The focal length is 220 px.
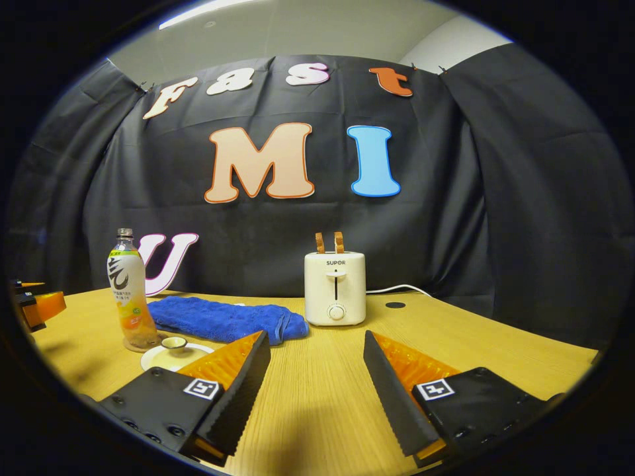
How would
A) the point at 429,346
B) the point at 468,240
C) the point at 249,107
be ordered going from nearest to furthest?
the point at 429,346
the point at 468,240
the point at 249,107

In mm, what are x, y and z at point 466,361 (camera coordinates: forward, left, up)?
(194, -210, -197)

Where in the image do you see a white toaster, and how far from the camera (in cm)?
[334, 288], 40.3 cm

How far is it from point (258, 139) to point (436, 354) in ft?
2.740

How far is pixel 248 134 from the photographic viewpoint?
26.25 inches

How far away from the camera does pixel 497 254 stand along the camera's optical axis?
53.5 cm

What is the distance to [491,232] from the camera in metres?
0.563

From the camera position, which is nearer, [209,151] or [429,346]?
[429,346]

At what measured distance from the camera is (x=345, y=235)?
0.674 meters

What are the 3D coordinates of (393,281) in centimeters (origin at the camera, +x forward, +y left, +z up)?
(66.7, -25.8, -16.8)

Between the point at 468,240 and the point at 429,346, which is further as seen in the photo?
the point at 468,240

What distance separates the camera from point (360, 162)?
0.658 m

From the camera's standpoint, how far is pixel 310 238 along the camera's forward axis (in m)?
0.690

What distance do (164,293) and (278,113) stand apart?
891 millimetres

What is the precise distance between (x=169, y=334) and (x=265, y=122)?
31.58 inches

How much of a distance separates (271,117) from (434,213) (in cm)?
71.6

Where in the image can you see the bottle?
(129,291)

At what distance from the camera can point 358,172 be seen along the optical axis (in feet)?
2.175

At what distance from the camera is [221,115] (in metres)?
0.676
